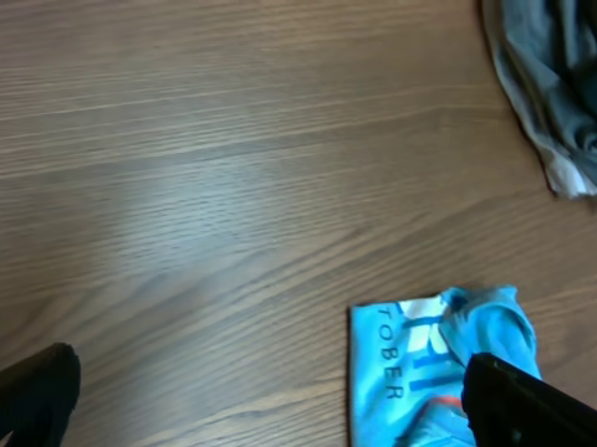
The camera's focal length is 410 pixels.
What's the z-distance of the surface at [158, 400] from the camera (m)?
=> 0.301
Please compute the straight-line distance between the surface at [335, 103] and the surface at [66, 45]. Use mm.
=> 227
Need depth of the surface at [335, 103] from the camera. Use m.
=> 0.378
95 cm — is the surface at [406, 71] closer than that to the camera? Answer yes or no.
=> Yes.
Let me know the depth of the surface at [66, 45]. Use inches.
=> 11.5
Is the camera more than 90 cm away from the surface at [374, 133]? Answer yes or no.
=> No.
